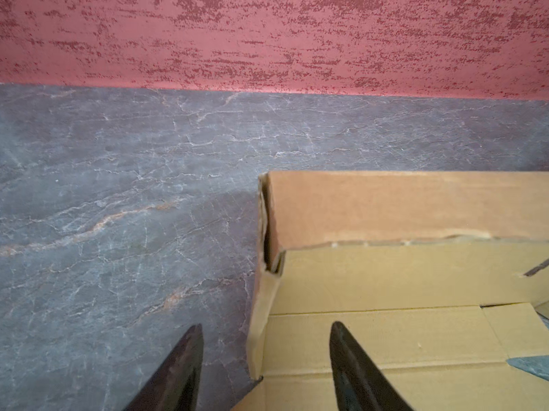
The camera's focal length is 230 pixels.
42 millimetres forward along the gripper axis — would that still leave it short of the box seen at column 413, row 296?
Answer: yes
How much do the fingers need to go left or right to get in line with the box seen at column 413, row 296? Spell it out.
Answer: one hundred seventeen millimetres right
